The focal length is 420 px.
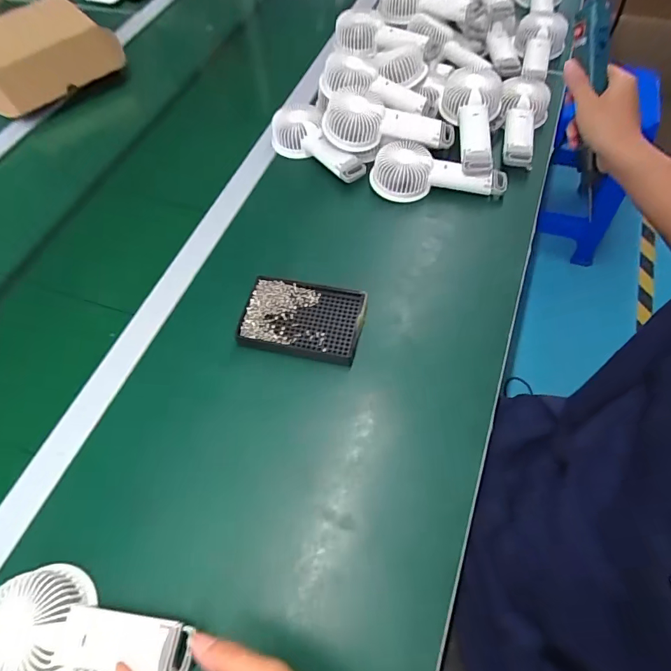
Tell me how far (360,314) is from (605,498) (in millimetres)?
289

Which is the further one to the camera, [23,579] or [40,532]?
[40,532]

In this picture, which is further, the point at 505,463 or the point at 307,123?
the point at 307,123

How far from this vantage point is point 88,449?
1.451 ft

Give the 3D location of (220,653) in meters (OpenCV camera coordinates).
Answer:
(-0.077, 0.212, 0.280)

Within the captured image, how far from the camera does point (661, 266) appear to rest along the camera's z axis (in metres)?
1.325

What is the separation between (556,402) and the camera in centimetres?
51.4

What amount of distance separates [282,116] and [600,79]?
42.1cm

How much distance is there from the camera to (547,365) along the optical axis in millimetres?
1433

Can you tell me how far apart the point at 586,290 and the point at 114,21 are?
1.490 meters

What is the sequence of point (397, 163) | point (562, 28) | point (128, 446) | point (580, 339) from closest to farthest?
point (128, 446), point (397, 163), point (562, 28), point (580, 339)

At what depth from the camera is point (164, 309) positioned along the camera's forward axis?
1.839 ft

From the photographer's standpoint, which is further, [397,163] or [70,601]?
[397,163]

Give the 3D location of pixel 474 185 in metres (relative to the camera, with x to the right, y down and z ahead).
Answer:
(0.192, -0.207, 0.578)

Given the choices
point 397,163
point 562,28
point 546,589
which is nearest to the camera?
point 546,589

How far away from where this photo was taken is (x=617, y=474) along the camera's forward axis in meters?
0.347

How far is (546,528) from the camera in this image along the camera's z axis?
420mm

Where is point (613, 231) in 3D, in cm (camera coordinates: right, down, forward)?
(86.8, -32.5, 131.1)

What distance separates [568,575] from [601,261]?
4.104 feet

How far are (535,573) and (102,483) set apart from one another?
0.450 metres

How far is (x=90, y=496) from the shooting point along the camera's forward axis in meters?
0.432

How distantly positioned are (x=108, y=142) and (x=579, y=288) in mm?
1404

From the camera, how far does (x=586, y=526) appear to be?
1.216 feet
